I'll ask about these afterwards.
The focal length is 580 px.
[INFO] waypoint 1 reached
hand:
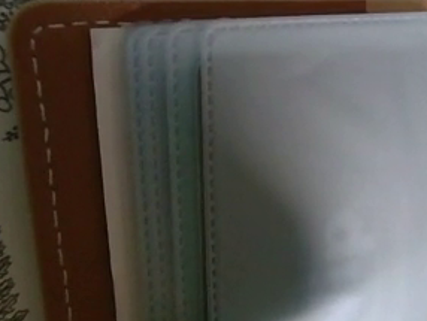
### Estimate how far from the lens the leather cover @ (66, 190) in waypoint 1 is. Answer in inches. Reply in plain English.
Along the camera's viewing axis, the leather cover @ (66, 190) in waypoint 1 is 3.5 in out.

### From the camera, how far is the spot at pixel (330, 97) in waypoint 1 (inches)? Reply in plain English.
The camera sees the spot at pixel (330, 97) in waypoint 1 at a depth of 3.7 in.

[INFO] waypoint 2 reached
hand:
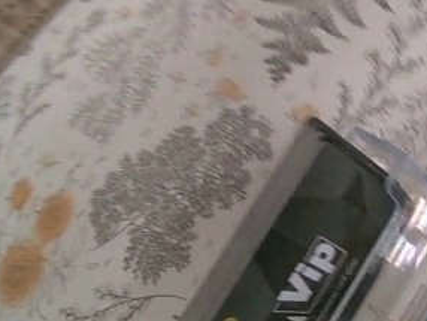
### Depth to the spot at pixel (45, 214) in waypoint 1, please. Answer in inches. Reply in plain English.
The spot at pixel (45, 214) in waypoint 1 appears at a camera distance of 3.5 in.

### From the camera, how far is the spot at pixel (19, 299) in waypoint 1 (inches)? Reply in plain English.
As far as I can tell, the spot at pixel (19, 299) in waypoint 1 is 3.6 in from the camera.

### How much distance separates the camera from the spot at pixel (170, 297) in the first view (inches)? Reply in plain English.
The spot at pixel (170, 297) in the first view has a depth from the camera of 3.7 in.

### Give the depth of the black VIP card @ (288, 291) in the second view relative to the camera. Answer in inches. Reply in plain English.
Seen from the camera, the black VIP card @ (288, 291) in the second view lies at a depth of 7.7 in.

